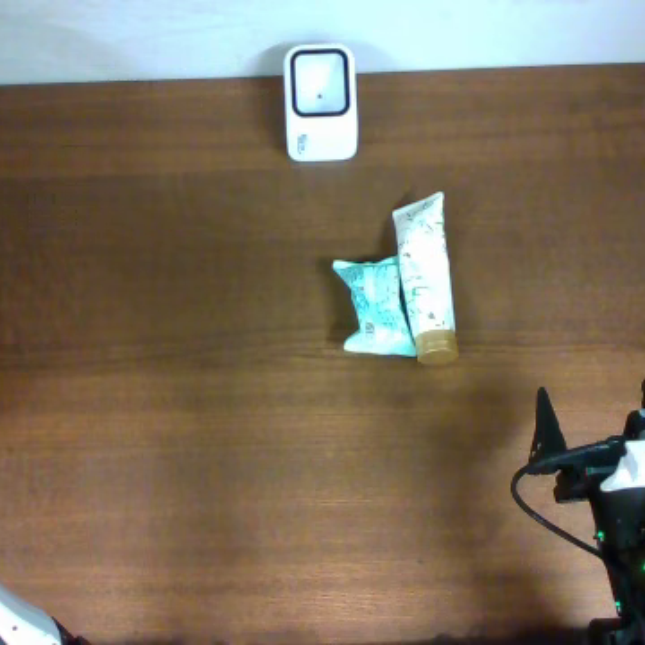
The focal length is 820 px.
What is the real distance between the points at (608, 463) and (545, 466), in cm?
5.2
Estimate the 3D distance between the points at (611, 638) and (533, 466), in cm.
15.5
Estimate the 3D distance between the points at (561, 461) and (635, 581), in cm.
11.4
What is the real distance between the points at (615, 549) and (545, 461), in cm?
9.3
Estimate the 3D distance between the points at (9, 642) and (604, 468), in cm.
51.0
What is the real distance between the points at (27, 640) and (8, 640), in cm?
1.5
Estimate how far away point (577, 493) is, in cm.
73.0
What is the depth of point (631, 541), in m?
0.677
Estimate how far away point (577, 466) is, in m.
0.698
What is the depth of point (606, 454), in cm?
70.3
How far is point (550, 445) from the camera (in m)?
0.709
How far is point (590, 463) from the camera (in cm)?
70.0
